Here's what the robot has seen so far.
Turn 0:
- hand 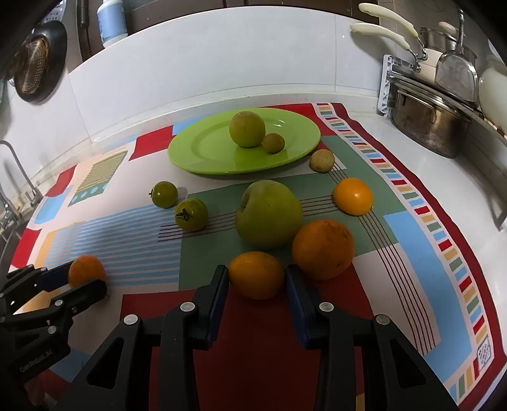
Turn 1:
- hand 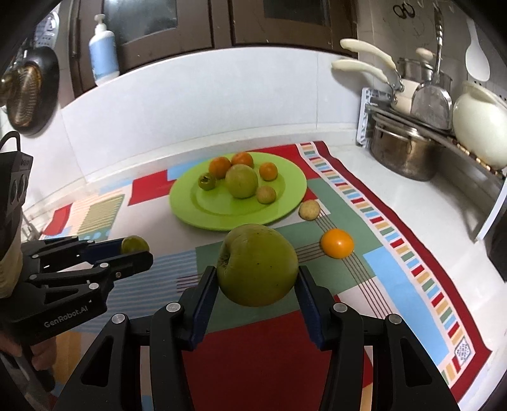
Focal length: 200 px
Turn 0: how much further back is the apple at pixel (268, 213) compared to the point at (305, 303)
approx. 43 mm

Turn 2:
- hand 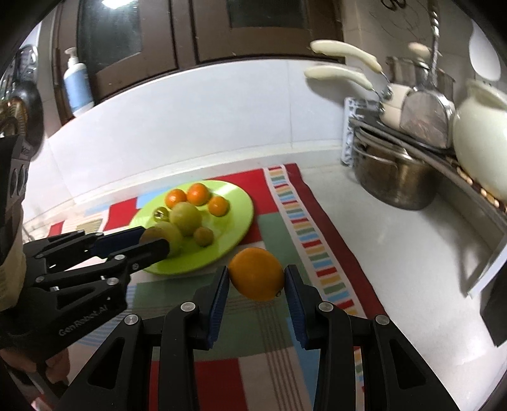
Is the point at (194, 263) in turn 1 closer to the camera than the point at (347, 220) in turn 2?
yes

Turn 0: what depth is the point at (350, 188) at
approx. 154 mm

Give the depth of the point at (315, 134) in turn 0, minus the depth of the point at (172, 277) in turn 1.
38 mm

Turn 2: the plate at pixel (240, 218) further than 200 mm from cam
yes

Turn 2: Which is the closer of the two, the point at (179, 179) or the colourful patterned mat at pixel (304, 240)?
the colourful patterned mat at pixel (304, 240)

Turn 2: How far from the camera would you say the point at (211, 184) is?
approx. 368 mm

